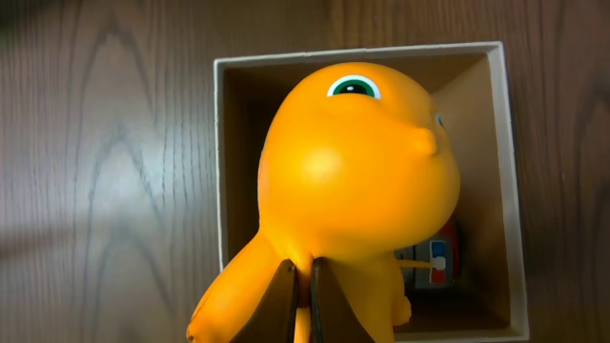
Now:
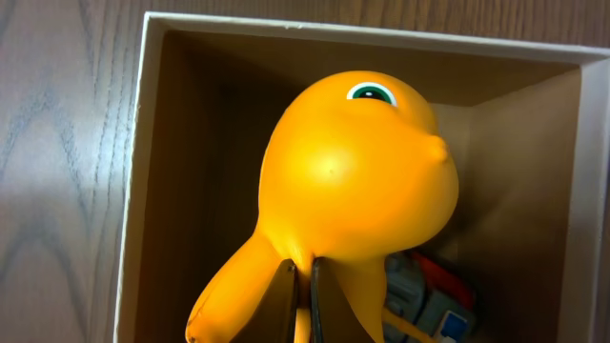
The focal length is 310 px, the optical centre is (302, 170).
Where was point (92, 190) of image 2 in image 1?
[162, 196]
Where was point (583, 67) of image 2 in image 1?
[488, 54]
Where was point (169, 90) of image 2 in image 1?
[228, 107]
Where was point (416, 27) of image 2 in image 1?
[384, 43]
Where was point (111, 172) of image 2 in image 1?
[175, 180]
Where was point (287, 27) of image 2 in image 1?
[304, 56]
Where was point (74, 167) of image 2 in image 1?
[146, 180]
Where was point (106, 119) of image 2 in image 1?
[165, 141]
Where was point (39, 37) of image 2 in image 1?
[110, 89]
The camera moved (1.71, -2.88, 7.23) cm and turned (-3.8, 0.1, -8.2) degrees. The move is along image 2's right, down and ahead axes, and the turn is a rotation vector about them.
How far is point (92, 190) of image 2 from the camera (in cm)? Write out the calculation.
Match in image 1: (162, 196)
Lens distortion: small
With the camera's turn undone = (162, 196) rotated by (3.8, -0.1, 8.2) degrees = (161, 155)
Parallax in x = 161 - 92 = 69 px
Pixels from centre = 161 - 302 = -141 px
Depth = (focal length * move right - pixels from centre * move ahead) / parallax = (310 * 1.71 - (-141) * 7.23) / 69 = (530.1 - (-1019.43)) / 69 = 1549.53 / 69 = 22.5 cm
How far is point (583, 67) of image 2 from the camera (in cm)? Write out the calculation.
Match in image 1: (488, 54)
Lens distortion: small
With the camera's turn undone = (488, 54) rotated by (3.8, -0.1, 8.2) degrees = (508, 59)
Parallax in x = 508 - 583 = -75 px
Pixels from centre = 508 - 302 = 206 px
Depth = (focal length * move right - pixels from centre * move ahead) / parallax = (310 * 1.71 - 206 * 7.23) / (-75) = (530.1 - 1489.38) / (-75) = -959.28 / (-75) = 12.8 cm
